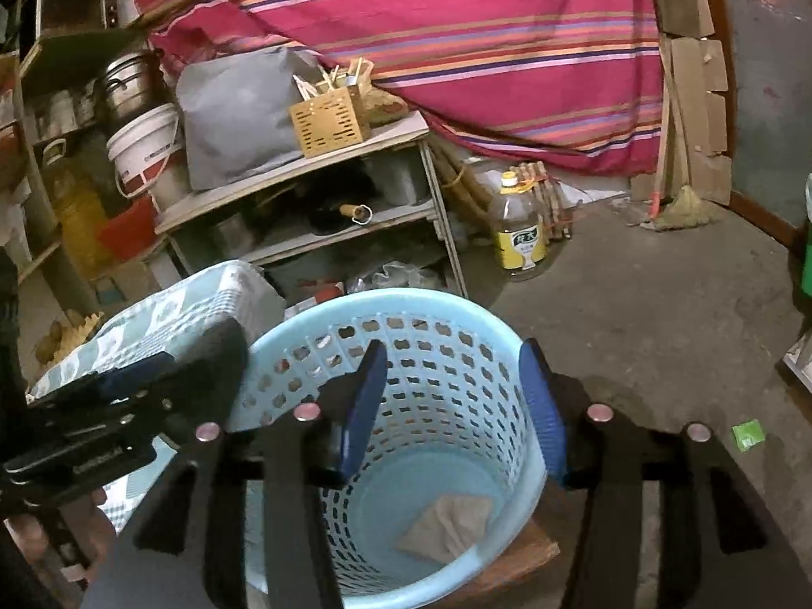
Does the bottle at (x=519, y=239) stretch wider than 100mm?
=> yes
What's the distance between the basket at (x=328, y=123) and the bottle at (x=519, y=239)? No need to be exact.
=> around 62cm
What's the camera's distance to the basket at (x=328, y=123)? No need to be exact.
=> around 68cm
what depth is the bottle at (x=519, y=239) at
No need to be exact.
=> around 100cm
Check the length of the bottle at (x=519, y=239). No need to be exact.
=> around 34cm
